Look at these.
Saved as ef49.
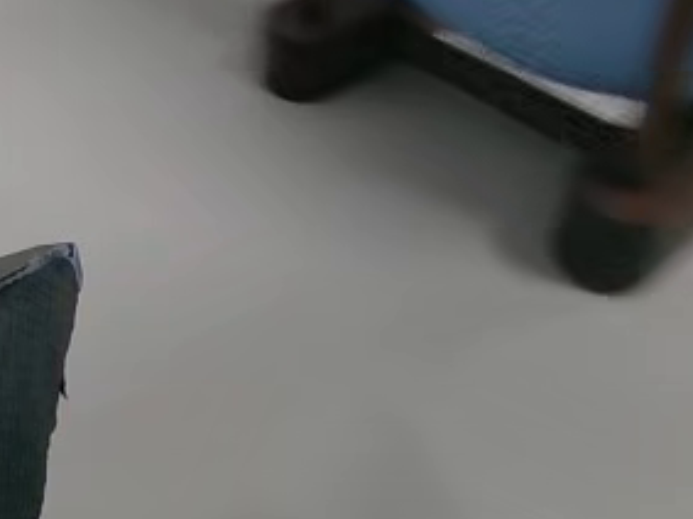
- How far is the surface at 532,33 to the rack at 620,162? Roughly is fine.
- 0.03 meters.
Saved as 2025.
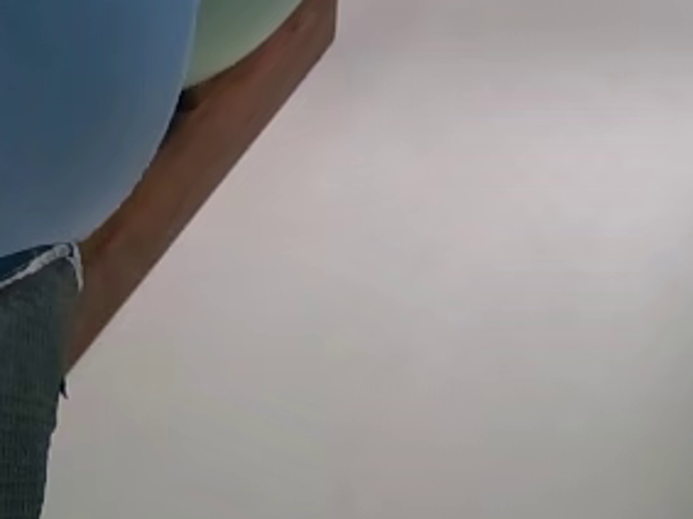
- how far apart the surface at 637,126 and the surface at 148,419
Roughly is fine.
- 0.17 meters.
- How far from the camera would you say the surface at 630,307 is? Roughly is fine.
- 0.22 meters.
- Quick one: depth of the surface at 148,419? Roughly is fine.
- 0.19 meters.
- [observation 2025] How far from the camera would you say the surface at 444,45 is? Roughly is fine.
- 0.31 meters.
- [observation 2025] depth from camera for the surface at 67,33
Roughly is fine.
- 0.11 meters.
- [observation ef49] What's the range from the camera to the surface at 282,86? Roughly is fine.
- 0.25 meters.
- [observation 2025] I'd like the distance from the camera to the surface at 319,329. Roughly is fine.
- 0.21 meters.
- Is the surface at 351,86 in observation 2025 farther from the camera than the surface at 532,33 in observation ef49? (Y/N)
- Y.
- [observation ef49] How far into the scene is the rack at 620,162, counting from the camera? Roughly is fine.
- 0.20 meters.
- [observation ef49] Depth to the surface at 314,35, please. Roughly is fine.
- 0.24 meters.
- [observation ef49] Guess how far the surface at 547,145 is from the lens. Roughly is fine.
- 0.24 meters.
